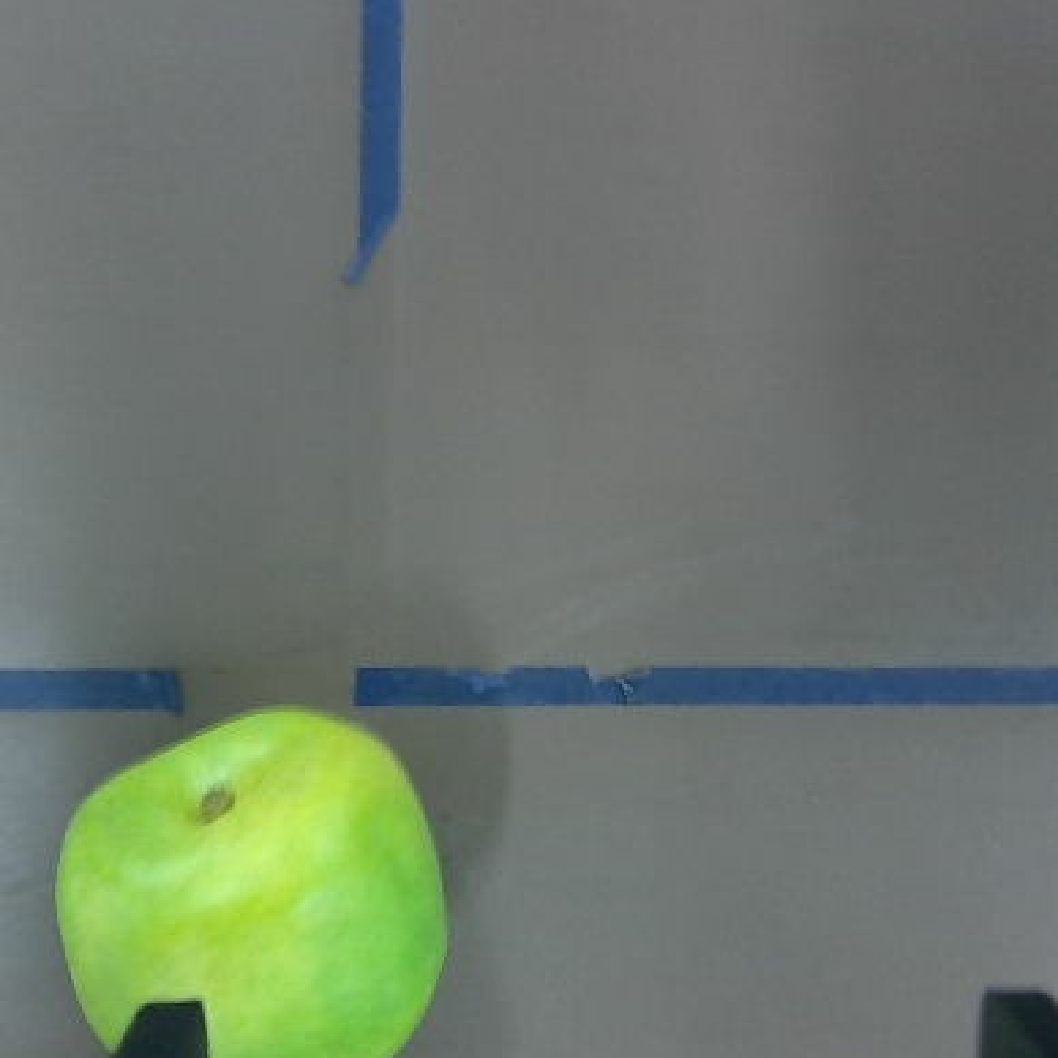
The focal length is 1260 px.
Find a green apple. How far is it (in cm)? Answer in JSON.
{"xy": [246, 876], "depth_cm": 24.9}
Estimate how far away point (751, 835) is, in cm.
32.8
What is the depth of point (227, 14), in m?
0.303
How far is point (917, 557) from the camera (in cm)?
33.1
